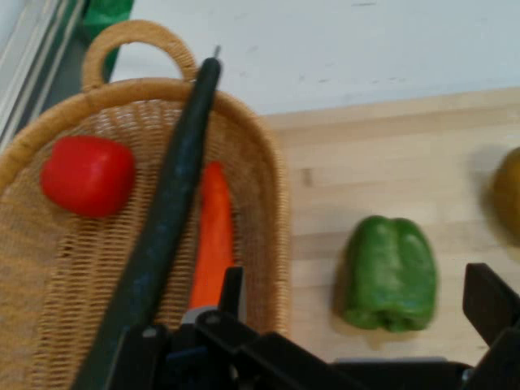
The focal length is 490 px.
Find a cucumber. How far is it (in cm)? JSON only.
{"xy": [132, 306], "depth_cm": 34.9}
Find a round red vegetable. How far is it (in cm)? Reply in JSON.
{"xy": [87, 175], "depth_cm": 40.8}
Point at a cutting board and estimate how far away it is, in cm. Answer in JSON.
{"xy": [418, 160], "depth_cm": 46.5}
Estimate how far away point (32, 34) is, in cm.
67.2
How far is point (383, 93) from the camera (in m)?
0.531
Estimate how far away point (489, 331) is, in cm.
15.2
